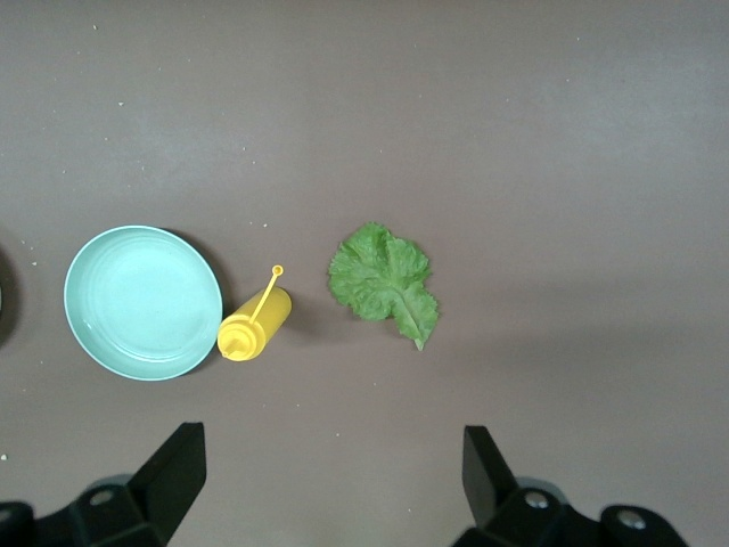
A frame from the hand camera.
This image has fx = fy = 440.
**In a left-right flipped copy of this picture, which side would the yellow squeeze bottle at pixel x=246, y=331 be on relative to the lettuce leaf, right or left?**
right

**Suppose wrapping paper unrolled sideways across the frame reached the yellow squeeze bottle at pixel x=246, y=331 first and the lettuce leaf second. Which edge, left or right, did it start at?**
left

